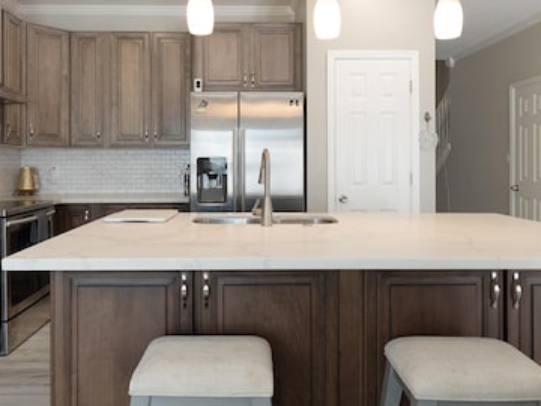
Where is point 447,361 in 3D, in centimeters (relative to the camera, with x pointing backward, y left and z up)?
(-145, -47, -42)

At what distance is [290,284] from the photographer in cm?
182

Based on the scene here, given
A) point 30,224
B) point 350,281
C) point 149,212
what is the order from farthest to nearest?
point 30,224 → point 149,212 → point 350,281

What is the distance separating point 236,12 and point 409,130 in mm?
1941

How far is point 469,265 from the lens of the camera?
1.62 metres

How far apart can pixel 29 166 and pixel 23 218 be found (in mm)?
1699

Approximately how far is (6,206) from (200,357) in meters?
2.56

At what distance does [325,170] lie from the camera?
4.03 metres

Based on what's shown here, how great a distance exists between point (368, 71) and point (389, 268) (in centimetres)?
267

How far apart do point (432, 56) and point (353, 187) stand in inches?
45.9

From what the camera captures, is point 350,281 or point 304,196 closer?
point 350,281

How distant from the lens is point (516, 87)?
5.64 m

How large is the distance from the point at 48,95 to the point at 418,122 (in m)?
3.11

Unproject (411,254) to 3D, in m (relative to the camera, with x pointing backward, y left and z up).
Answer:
(-1.66, -0.43, -0.16)

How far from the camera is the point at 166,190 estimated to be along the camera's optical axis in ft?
16.4

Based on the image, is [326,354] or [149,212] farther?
[149,212]

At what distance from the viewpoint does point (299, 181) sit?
4030 mm

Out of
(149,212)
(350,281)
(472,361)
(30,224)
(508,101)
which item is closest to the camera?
(472,361)

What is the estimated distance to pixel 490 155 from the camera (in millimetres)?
6318

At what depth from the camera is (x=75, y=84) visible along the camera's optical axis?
4.54m

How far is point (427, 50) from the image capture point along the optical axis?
400cm

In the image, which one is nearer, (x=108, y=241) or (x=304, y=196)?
(x=108, y=241)

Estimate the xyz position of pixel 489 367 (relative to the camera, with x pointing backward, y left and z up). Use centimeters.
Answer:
(-142, -57, -43)
